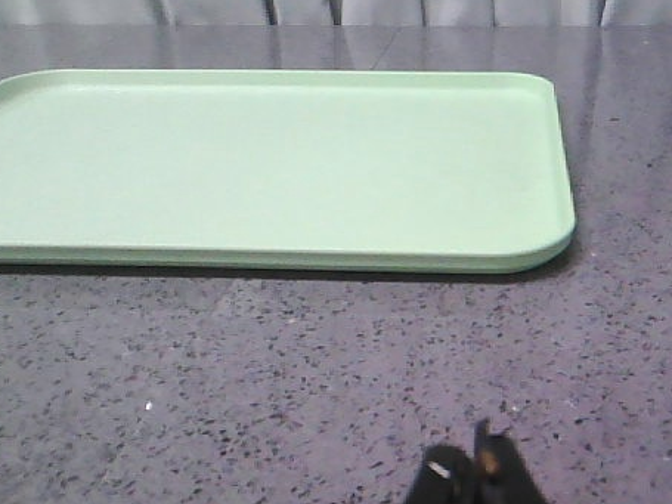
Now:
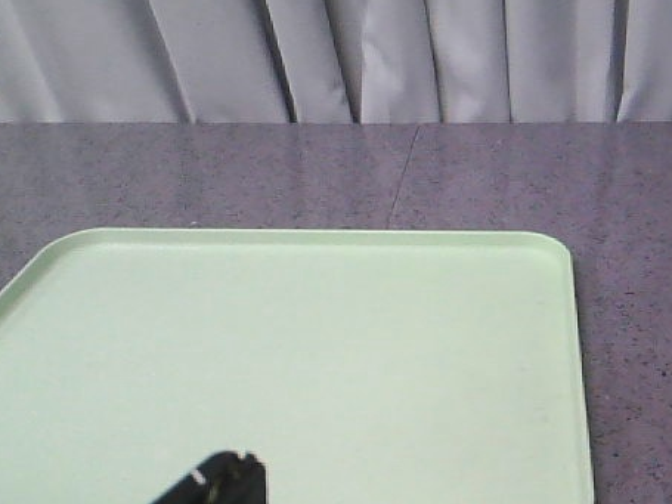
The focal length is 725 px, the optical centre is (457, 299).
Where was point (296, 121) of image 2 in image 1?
[275, 24]
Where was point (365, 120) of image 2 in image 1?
[346, 23]
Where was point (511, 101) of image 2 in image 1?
[495, 5]
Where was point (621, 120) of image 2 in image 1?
[605, 24]
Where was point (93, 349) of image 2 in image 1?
[46, 145]
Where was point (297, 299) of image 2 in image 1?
[266, 115]
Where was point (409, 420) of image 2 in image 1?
[380, 190]
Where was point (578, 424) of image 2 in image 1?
[559, 188]
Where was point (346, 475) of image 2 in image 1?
[309, 222]
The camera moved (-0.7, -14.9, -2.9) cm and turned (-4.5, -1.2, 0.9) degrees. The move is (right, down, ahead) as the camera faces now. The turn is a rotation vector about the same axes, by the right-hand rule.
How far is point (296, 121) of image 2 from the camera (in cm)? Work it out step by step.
Match in image 1: (275, 24)
Lens distortion: small
Without the rotation = (275, 24) rotated by (4.5, 1.2, -0.9) degrees = (280, -39)
Parallax in y = -39 - 121 = -160 px
Pixels from centre = -39 - 299 = -338 px
Depth = (focal length * move down - pixels from centre * move ahead) / parallax = (725 * (-14.9) - (-338) * (-2.9)) / (-160) = (-10802.5 - 980.2) / (-160) = -11782.7 / (-160) = 73.6 cm
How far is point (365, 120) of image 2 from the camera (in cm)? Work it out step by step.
Match in image 1: (346, 23)
Lens distortion: small
Without the rotation = (346, 23) rotated by (4.5, 1.2, -0.9) degrees = (353, -42)
Parallax in y = -42 - 120 = -162 px
Pixels from centre = -42 - 299 = -341 px
Depth = (focal length * move down - pixels from centre * move ahead) / parallax = (725 * (-14.9) - (-341) * (-2.9)) / (-162) = (-10802.5 - 988.9) / (-162) = -11791.4 / (-162) = 72.8 cm
